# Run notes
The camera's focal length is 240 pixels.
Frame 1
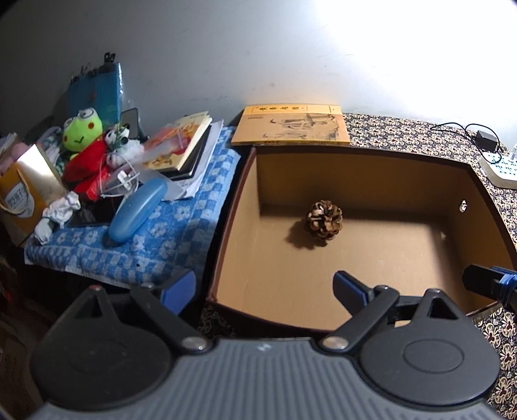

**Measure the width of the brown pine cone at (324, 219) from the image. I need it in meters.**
0.048 metres

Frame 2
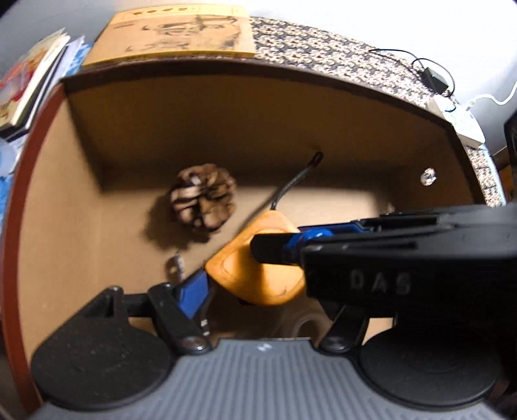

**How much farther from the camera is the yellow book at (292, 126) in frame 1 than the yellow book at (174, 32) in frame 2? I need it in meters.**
0.253 metres

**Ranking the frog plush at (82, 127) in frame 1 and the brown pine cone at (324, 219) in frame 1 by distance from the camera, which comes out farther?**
the frog plush

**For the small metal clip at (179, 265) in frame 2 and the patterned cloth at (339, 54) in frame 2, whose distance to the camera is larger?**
the patterned cloth

